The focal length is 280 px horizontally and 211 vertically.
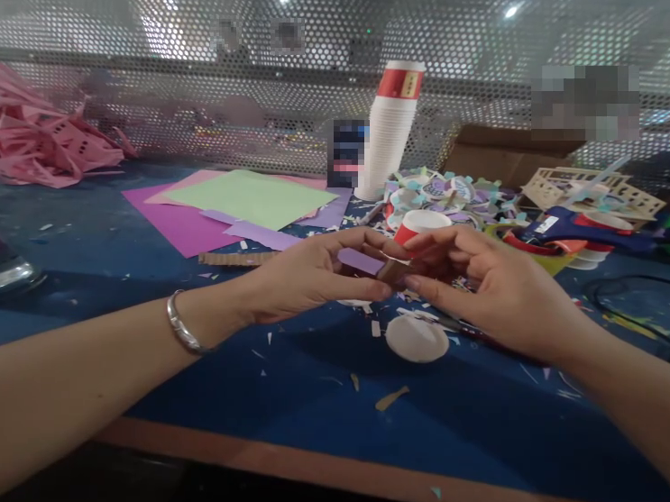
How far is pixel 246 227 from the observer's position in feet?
1.386

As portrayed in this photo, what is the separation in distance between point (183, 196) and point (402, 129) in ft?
1.358

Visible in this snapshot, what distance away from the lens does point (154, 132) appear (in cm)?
82.2

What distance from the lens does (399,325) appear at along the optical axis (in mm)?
284

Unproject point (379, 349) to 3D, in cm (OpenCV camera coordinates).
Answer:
(4.0, 11.8, 26.9)

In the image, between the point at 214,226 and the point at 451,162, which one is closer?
the point at 214,226

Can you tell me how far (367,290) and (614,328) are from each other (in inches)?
12.22

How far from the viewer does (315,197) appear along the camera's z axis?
0.531m

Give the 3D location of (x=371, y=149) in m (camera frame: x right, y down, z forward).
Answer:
(0.063, -0.234, 0.468)

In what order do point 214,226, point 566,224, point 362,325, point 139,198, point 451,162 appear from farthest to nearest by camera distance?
point 451,162
point 139,198
point 214,226
point 566,224
point 362,325

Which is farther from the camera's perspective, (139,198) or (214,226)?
(139,198)

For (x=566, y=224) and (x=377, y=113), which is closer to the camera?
(x=566, y=224)

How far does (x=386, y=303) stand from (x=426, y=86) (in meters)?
0.587

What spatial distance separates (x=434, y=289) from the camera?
0.682 feet

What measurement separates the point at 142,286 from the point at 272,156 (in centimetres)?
56.8

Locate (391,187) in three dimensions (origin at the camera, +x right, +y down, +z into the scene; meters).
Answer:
(0.097, -0.146, 0.473)

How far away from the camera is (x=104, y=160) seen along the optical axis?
0.561 m

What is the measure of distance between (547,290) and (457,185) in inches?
11.82

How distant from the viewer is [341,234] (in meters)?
0.233

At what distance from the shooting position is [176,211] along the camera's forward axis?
1.483ft

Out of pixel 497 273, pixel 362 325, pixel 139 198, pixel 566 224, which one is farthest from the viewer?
pixel 139 198

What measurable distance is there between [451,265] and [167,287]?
29.7 centimetres

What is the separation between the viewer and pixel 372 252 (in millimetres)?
254
